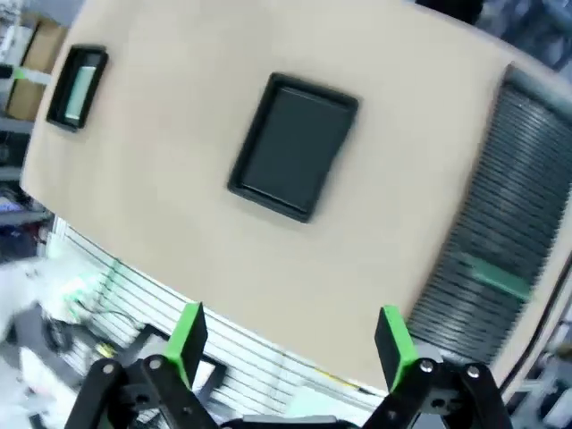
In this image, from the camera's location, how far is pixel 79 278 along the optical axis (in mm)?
734

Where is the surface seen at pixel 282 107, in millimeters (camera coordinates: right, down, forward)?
(-3, -176, 466)

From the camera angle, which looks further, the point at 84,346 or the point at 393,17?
the point at 84,346

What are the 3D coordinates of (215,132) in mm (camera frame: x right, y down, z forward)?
(-112, -147, 496)

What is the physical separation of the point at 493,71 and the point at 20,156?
2110 mm

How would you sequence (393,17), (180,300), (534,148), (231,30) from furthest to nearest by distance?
(180,300) → (231,30) → (393,17) → (534,148)

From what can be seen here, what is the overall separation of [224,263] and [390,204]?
27.4 cm

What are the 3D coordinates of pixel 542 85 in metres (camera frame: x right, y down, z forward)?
(0.382, -0.204, 0.328)

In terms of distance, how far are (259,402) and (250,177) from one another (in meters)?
0.523

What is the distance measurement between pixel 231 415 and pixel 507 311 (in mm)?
649

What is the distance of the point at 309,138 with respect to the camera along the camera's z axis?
1.518ft

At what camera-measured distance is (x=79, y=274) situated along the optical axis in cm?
73.5

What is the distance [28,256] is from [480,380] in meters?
2.611

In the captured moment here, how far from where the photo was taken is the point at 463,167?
1.366 feet

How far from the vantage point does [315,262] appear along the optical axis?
478 millimetres

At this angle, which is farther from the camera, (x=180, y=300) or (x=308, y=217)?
(x=180, y=300)

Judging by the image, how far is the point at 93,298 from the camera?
0.743 m

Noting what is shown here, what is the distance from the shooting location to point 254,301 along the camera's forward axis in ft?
1.654

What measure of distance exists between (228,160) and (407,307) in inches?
14.18

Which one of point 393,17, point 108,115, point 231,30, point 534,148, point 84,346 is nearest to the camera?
point 534,148

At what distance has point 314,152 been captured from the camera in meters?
0.463

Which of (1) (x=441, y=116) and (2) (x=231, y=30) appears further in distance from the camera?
(2) (x=231, y=30)

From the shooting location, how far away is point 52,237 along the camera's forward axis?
763mm
